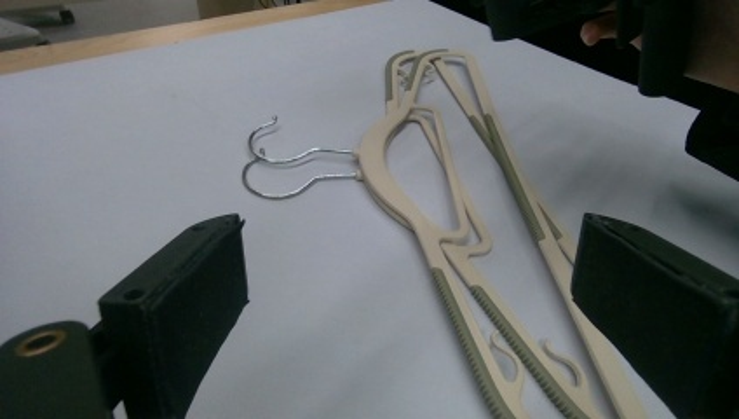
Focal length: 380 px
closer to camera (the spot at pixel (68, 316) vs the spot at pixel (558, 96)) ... spot at pixel (68, 316)
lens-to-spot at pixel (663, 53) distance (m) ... 0.206
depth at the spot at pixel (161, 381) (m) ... 0.062
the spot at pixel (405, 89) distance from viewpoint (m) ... 0.373
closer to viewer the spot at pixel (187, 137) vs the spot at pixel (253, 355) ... spot at pixel (253, 355)
